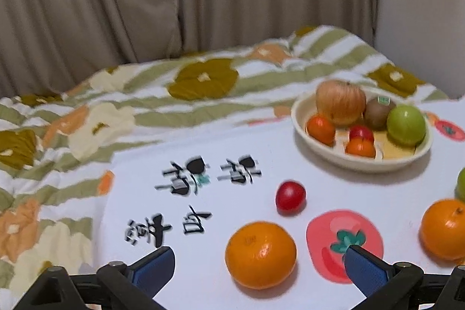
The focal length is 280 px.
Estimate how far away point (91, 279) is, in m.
0.085
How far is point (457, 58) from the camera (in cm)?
82.7
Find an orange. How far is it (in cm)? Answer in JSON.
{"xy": [260, 254], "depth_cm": 21.0}
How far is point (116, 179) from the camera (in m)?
0.350
